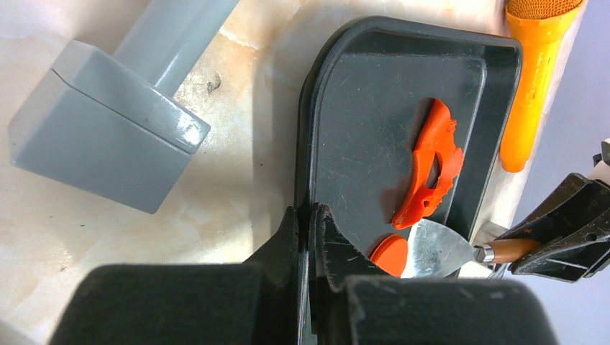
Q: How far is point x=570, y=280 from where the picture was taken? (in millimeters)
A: It's 344 mm away.
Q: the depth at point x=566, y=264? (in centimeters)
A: Approximately 33.5 cm.
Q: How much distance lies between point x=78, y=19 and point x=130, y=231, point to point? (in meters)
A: About 0.069 m.
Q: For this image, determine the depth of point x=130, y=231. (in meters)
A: Point x=130, y=231 sits about 0.111 m away.
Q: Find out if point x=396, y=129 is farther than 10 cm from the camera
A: Yep.
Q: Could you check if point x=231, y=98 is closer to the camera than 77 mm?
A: Nope.
